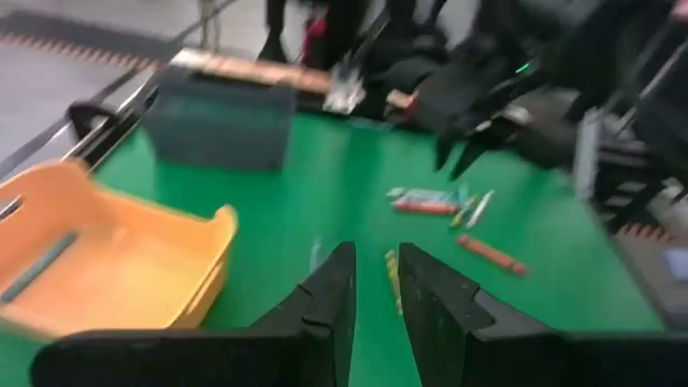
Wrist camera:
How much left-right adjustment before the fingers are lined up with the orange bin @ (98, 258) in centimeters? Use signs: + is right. -26.1
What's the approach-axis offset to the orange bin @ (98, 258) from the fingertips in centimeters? 20.7
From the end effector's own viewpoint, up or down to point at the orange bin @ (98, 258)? down
